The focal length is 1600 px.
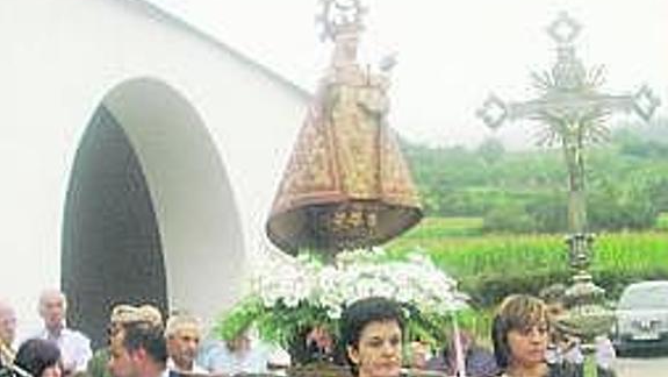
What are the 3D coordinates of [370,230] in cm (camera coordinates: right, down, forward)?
(15, 18, 682)

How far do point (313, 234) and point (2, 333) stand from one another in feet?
8.05

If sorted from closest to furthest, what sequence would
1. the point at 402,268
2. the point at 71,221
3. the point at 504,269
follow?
the point at 402,268, the point at 71,221, the point at 504,269

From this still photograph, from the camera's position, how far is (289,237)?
22.8 ft

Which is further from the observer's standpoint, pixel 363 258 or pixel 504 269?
pixel 504 269

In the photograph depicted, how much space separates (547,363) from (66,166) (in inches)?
247

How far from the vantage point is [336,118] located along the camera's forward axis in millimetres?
6759

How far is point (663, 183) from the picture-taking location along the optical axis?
28.2 m

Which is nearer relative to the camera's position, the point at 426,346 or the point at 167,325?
the point at 426,346

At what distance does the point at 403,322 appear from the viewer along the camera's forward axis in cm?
577

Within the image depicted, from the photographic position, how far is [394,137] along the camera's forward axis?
22.7ft

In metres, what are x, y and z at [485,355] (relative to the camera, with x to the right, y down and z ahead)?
(0.81, 0.89, 8.59)

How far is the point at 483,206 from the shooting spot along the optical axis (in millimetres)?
26579

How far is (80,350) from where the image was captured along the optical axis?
31.4 ft

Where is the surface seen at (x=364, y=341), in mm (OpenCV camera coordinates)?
(89, 449, 4714)

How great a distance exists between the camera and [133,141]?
14544mm

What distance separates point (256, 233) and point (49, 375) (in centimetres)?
828

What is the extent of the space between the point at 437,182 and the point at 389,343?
21708 mm

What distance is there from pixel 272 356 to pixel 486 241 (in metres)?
17.5

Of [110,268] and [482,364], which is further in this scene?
[110,268]

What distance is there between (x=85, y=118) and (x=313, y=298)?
18.0 feet

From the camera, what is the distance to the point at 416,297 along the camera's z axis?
6.28 meters

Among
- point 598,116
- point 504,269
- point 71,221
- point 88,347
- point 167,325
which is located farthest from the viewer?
point 504,269
